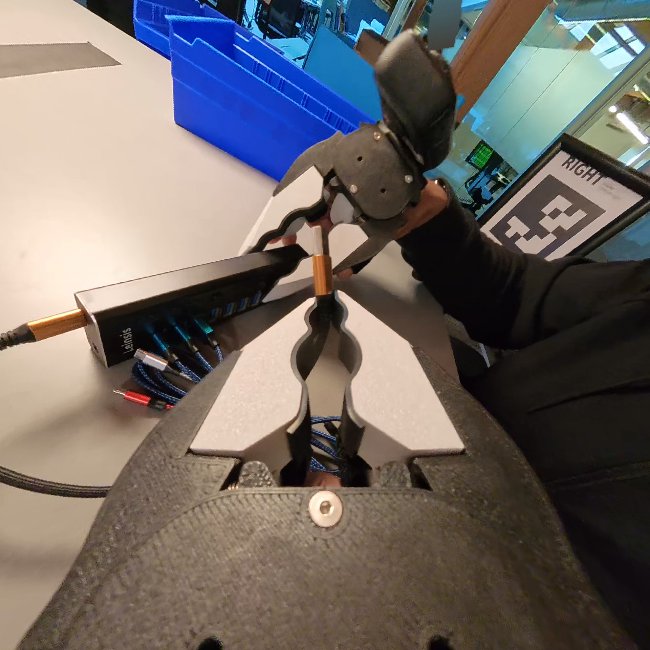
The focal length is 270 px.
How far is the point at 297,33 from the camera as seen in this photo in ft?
13.287

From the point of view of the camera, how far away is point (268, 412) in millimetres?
73

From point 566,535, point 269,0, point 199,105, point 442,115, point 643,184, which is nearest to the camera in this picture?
point 442,115

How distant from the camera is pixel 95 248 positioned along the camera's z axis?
21.3 cm

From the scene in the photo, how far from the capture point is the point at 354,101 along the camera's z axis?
0.703 metres

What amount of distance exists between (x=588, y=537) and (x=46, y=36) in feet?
2.660

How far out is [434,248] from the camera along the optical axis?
323 millimetres

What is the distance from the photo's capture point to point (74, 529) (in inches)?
4.99

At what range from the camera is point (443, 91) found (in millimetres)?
126

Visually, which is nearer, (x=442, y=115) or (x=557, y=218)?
(x=442, y=115)

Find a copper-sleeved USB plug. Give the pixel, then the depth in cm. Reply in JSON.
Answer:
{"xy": [322, 274], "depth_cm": 12.0}

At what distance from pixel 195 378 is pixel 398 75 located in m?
0.199

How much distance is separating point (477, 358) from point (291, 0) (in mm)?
5235

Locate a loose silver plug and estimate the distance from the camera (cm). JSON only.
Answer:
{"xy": [151, 359], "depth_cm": 16.4}

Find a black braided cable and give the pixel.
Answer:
(38, 483)

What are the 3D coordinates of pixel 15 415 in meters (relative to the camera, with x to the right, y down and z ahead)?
(-0.158, 0.046, 0.139)

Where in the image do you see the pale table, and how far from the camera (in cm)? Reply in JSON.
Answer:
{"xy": [88, 182], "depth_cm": 24.6}

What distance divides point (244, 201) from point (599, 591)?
0.508 meters

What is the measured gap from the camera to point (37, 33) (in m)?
0.343

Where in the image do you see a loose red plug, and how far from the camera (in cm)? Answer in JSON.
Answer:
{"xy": [135, 397], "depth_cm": 16.1}

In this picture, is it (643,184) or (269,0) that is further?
(269,0)

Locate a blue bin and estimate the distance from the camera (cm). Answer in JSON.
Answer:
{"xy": [253, 105], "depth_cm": 34.1}

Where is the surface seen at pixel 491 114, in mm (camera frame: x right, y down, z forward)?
(2089, -2636, 3417)
